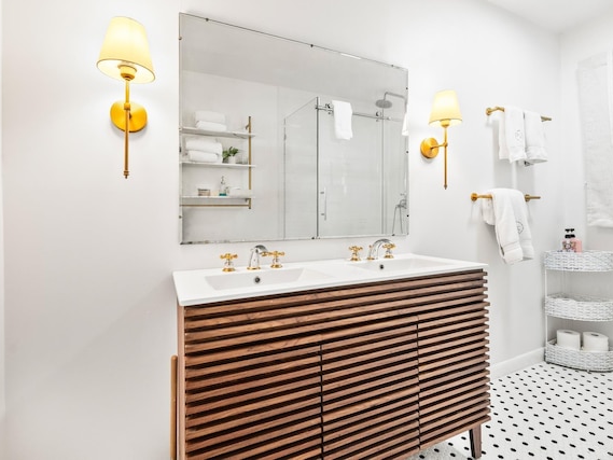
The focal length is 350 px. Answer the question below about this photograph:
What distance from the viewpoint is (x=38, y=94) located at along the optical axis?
4.33ft

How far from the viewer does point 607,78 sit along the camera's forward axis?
2623 mm

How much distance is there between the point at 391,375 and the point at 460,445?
0.78m

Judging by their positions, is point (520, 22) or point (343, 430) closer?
point (343, 430)

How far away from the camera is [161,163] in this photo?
151 centimetres

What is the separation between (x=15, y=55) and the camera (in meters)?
1.29

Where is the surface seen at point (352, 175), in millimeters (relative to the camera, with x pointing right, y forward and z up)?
(260, 1968, 309)

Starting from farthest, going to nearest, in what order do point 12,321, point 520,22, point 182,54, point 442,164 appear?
1. point 520,22
2. point 442,164
3. point 182,54
4. point 12,321

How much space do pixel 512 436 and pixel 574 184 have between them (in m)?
2.10

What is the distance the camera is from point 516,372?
262cm

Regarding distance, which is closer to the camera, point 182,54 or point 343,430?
point 343,430

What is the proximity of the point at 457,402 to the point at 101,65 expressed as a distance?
80.9 inches

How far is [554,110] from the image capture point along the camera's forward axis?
2893 millimetres

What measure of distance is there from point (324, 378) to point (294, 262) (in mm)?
660

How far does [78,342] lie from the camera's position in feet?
4.58

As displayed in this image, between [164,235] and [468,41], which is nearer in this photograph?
[164,235]

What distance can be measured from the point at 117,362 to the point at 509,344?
2.57 metres

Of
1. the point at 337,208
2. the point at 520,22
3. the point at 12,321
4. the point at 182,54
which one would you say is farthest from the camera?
the point at 520,22

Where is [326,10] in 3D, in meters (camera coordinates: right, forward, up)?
(0.11, 1.88, 1.18)

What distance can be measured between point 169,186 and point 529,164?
2.60 metres

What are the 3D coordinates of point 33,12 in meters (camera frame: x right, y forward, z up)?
(-1.02, 1.31, 0.81)

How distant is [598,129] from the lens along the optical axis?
2.67m

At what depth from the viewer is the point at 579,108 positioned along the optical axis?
281 centimetres
